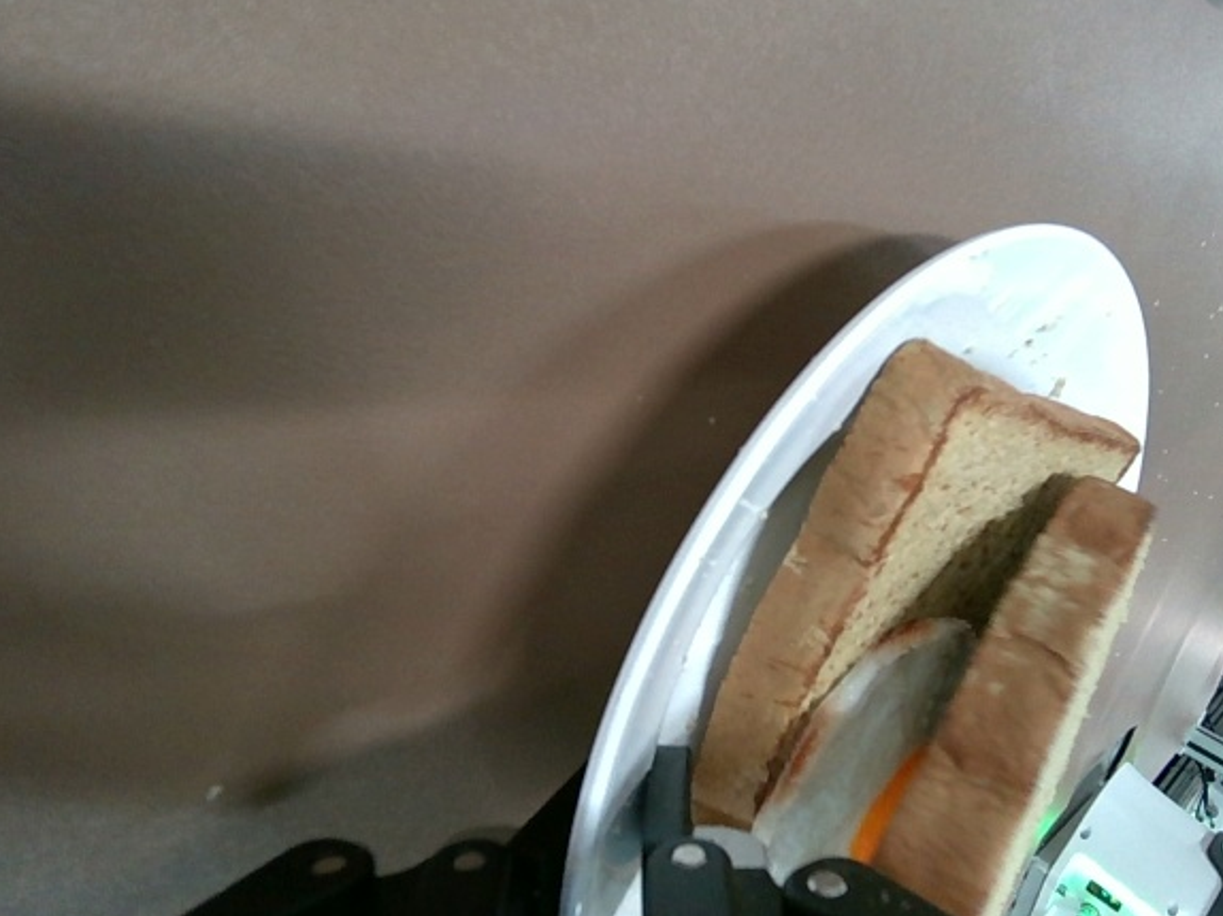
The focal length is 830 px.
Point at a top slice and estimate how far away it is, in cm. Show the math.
Position in the image: (951, 456)
Opposite edges: (700, 755), (1025, 395)
Size in pixels = √((1025 - 700)² + (755 - 395)²) = 485 px
Physical size ≈ 8.9 cm
Distance = focal length × physical size / size in pixels = 830 × 8.9 / 485 = 15.2 cm
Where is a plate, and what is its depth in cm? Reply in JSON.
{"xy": [1036, 301], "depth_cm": 16.3}
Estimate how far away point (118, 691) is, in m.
0.098
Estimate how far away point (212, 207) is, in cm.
8.5
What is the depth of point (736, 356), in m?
0.151
